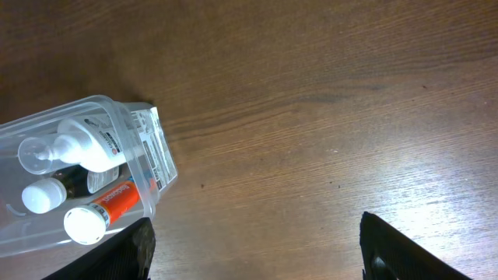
Measured from the camera, the bottle seen at (73, 183) is 10.4 in away.
Counting only the direction the gripper points, the white cap seen at (43, 195) is ahead of the jaw tips by 4.6 in.
The lateral offset of the white cap seen at (43, 195) from the gripper fingertips is 7.4 in to the left.
In the photo, the bottle seen at (73, 183) is found to the left of the gripper.
